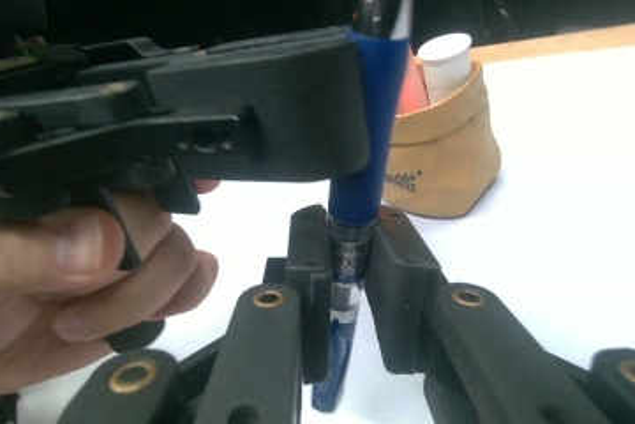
- Roughly how far is the small tan pouch-shaped holder at (440, 151) from the white cylinder at (445, 60) in the actual scene, in inches? Answer in a sentence.
- They're about 1.8 inches apart.
- Quick check: width of the white cylinder, in inches? Answer in a sentence.
- It's about 1.0 inches across.
- Where along the depth axis is the small tan pouch-shaped holder, counting from the camera, in inches? Tell me briefly.
- About 8.3 inches.
